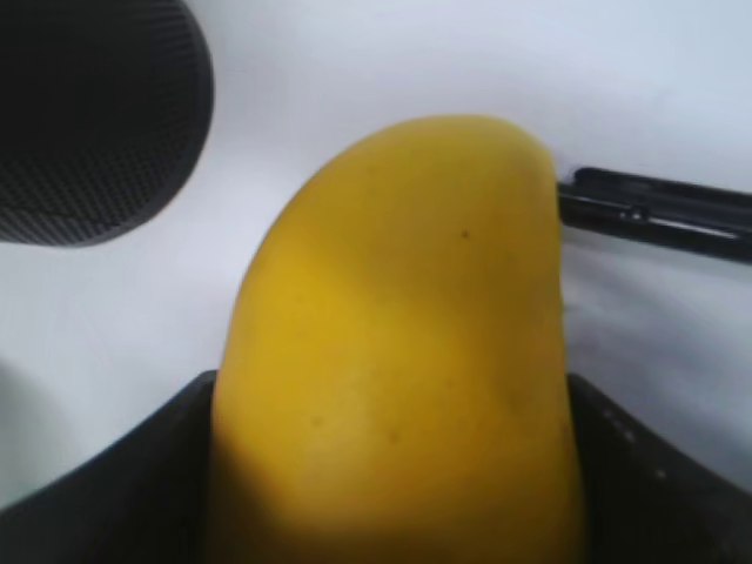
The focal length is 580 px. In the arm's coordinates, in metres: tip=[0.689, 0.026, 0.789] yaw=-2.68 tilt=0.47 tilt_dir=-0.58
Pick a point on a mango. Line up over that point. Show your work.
Mango: pixel (400, 341)
Going straight down, the gripper lands at: (389, 432)
Offset right in the image: about 0.012 m
Offset up in the image: about 0.023 m
Image right, in the arm's axes = (cos(yaw), sin(yaw)) = (cos(-2.68), sin(-2.68)) = (-0.895, -0.445)
Image up, in the arm's axes = (-sin(yaw), cos(yaw)) = (0.445, -0.895)
Move = offset right * image right + offset up * image up = 0.012 * (-0.895, -0.445) + 0.023 * (0.445, -0.895) = (-0.001, -0.026) m
Goal = tip + move = (0.689, 0.026) + (-0.001, -0.026) = (0.688, 0.000) m
Length of the move = sqrt((-0.001)^2 + (-0.026)^2) = 0.026 m
Already lined up (within 0.02 m)? 0.026 >= 0.02, so no
